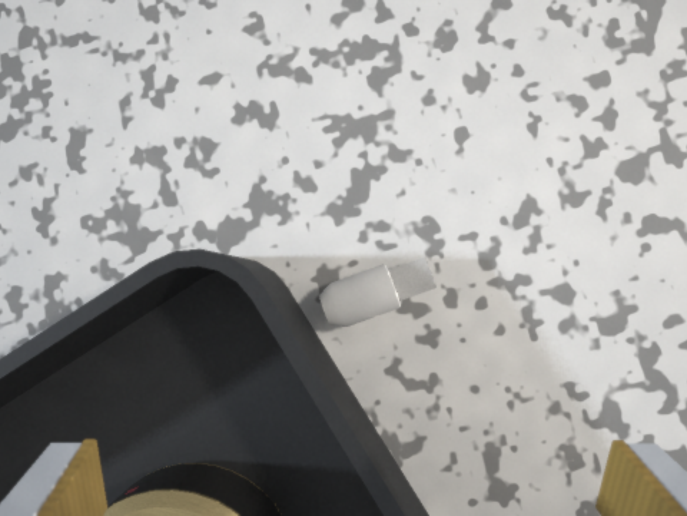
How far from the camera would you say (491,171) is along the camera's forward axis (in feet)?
0.682

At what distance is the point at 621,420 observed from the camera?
20.1cm

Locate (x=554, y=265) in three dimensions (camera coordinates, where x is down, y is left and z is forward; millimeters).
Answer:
(3, -86, 205)

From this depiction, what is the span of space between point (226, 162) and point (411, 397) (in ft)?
0.417

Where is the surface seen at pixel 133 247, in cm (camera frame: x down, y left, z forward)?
(-0.5, 9.2, 21.1)

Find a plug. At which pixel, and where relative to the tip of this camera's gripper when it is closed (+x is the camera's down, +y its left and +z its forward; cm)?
(374, 291), offset (-3.1, -0.9, 8.7)

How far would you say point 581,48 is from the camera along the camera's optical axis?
0.209 m

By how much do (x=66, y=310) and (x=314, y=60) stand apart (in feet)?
0.506

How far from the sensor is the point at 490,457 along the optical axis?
7.96 inches

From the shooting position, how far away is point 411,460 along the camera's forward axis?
0.203 meters

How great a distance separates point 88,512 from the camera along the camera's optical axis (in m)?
0.091

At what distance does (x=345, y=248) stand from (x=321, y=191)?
0.027 metres

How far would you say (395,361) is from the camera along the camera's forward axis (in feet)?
0.673

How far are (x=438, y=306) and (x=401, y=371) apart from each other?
0.103 feet

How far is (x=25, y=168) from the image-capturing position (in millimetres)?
215
